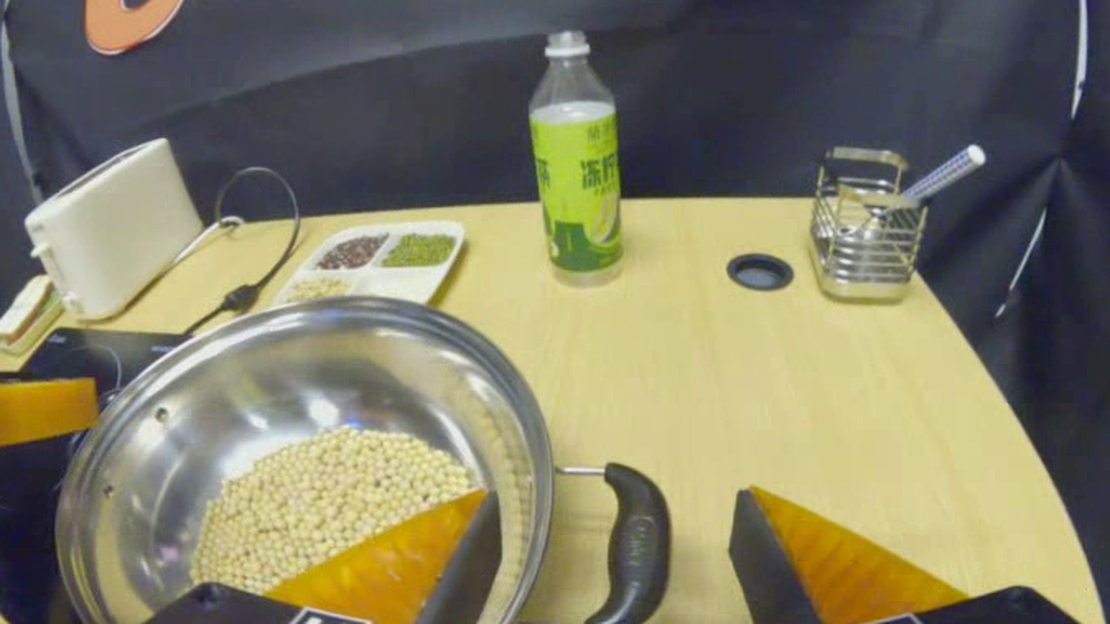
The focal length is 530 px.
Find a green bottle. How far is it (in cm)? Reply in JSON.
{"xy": [572, 109], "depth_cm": 33.9}
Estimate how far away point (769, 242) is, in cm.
46.0
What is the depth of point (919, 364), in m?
0.312
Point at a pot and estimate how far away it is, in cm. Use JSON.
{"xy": [345, 361], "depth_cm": 27.7}
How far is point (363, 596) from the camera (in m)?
0.084
